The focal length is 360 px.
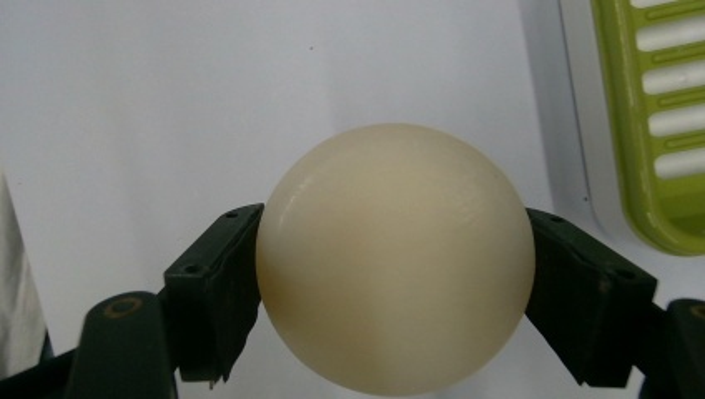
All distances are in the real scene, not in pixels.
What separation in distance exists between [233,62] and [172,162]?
5.5cm

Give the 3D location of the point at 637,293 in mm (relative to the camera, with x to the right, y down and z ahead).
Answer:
(49, 16, 62)

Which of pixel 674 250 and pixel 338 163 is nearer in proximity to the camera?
pixel 338 163

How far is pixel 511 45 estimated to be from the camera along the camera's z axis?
0.510ft

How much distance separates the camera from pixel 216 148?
0.17 m

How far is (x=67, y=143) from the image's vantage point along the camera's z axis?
17.3 cm

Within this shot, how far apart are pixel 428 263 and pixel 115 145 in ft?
0.54

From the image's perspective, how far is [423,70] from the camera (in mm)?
159

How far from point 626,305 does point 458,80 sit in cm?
11.8

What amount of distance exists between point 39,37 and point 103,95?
0.137 feet

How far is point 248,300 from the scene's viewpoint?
3.23 inches

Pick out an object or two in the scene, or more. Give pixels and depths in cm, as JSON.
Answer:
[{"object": "dish", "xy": [645, 125], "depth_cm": 12.1}]

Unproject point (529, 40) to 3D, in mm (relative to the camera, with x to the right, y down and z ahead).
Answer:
(77, -68, 155)

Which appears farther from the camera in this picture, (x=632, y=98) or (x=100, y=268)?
(x=100, y=268)

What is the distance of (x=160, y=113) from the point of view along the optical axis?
0.17m

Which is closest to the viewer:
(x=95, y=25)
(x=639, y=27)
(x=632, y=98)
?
(x=632, y=98)

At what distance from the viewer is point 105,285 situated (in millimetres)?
175

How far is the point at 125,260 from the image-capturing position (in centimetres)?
17.3
